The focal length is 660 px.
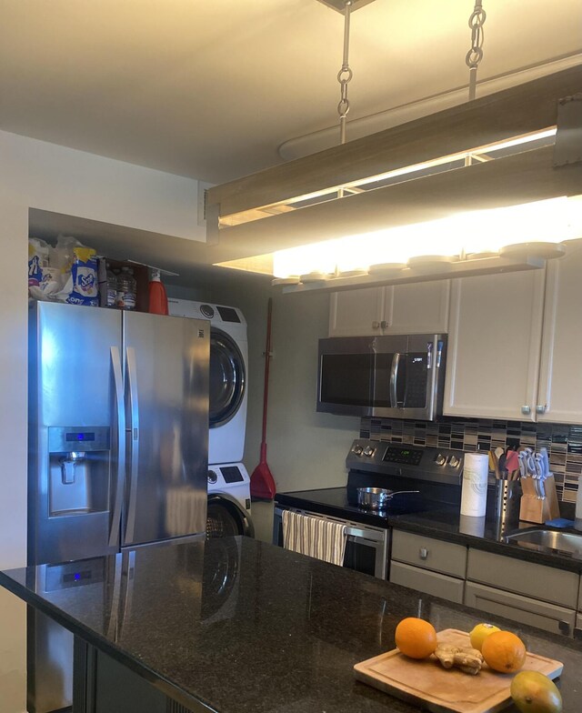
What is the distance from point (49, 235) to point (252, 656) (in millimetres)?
2590

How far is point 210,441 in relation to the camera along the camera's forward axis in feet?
13.6

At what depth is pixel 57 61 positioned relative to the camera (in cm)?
211

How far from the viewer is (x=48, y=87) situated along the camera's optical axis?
7.56ft

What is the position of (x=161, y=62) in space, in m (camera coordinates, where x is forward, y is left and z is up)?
(2.09, 0.41, 0.93)

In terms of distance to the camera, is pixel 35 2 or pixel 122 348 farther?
pixel 122 348

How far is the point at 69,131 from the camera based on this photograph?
2.71m

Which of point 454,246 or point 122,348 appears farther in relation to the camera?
point 122,348

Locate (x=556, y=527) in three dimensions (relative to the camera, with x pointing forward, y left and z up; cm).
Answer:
(275, -110, -71)

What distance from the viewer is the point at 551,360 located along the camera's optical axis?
2.74m

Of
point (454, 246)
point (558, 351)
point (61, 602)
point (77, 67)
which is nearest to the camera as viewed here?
point (454, 246)

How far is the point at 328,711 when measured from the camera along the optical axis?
1.18m

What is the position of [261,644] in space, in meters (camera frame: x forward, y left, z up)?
(1.48, 0.07, -0.64)

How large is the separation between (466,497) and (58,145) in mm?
2393

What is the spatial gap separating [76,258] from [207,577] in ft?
5.83

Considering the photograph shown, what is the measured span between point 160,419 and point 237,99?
5.24 ft

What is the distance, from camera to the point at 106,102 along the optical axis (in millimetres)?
2406

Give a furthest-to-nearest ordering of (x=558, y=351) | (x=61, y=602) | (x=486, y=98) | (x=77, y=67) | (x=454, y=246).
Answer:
(x=558, y=351)
(x=77, y=67)
(x=61, y=602)
(x=454, y=246)
(x=486, y=98)

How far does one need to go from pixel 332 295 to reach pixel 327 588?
208 centimetres

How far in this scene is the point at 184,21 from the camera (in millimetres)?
1848

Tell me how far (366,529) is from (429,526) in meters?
0.34

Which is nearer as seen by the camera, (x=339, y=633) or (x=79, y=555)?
(x=339, y=633)

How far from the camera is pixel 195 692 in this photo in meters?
1.23
